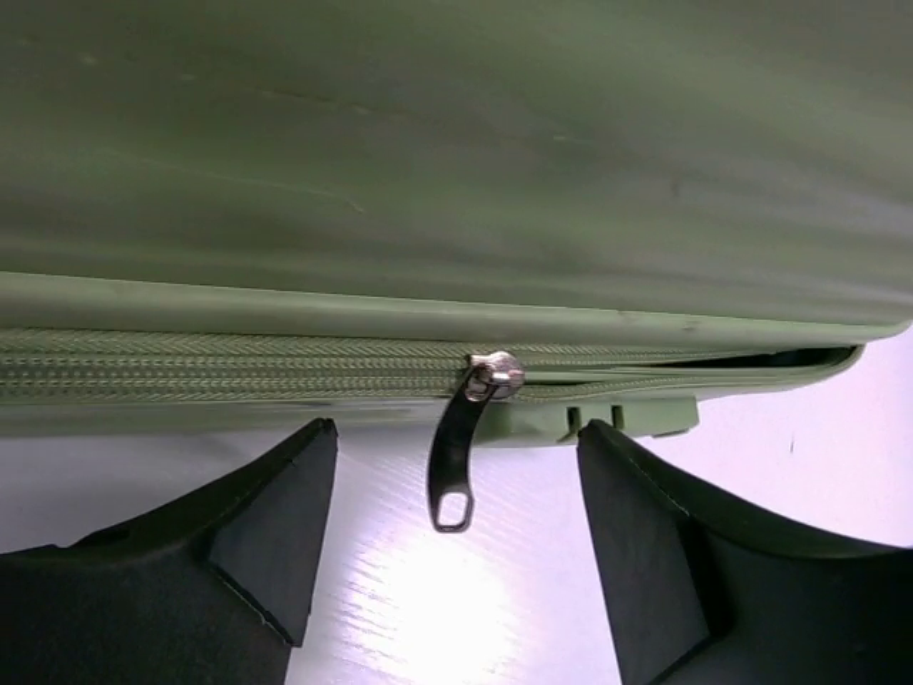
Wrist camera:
**With the origin at the metal zipper slider located at (495, 377) and x increasing to the right in the image, is the zipper track located at (49, 367)'s x coordinate negative or positive?
1) negative 2) positive**
1

**To group a napkin with the luggage located at (277, 207), which side of the photo, left or right, should it be placed on?
1) right 2) left**
2

**If only the zipper track located at (49, 367) can be moved, which way, left or right, should it go in the camera image to line up with the gripper?
1) right 2) left**
1

**If the metal zipper slider located at (495, 377) and the luggage located at (277, 207) traded places in a tray, with the luggage located at (277, 207) moving to where the metal zipper slider located at (495, 377) is, which way in the image would the luggage located at (277, 207) move, right or left?
1) right 2) left**
1

**With equal real widths, which would appear wider in the image: the luggage located at (277, 207) or the metal zipper slider located at (495, 377)?
1) the metal zipper slider 2) the luggage**
2

